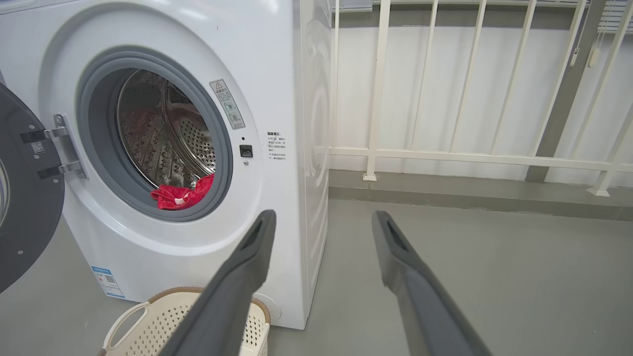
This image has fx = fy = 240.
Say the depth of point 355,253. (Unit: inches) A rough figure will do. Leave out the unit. 36
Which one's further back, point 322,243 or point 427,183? point 427,183
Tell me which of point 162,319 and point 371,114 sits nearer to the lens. point 162,319
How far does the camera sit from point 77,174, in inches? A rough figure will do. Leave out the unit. 21
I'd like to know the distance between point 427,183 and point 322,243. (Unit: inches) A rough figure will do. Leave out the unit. 32
